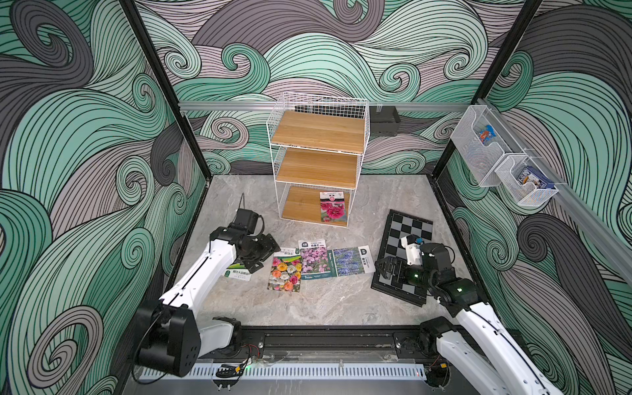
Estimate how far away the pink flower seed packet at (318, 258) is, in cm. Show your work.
Endpoints: (300, 260), (335, 257)
True size ~ 13.5 cm
Size in the image = sqrt((335 - 300)**2 + (260 - 257)**2) = 35 px
Focal length ~ 240 px
Distance = focal length * true size / size in the image = 240 * 13.5 / 35 = 92.6 cm
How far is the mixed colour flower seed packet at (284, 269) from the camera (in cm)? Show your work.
Endpoints: (283, 291), (285, 247)
True size ~ 16.7 cm
Size in the image = sqrt((285 - 283)**2 + (291 - 247)**2) = 44 px
Distance = focal length * true size / size in the image = 240 * 16.7 / 44 = 91.1 cm
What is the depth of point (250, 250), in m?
0.687
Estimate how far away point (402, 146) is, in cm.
114.7
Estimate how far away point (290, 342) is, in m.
0.765
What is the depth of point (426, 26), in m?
0.785
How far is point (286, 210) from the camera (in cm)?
111.0
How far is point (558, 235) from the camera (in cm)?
65.9
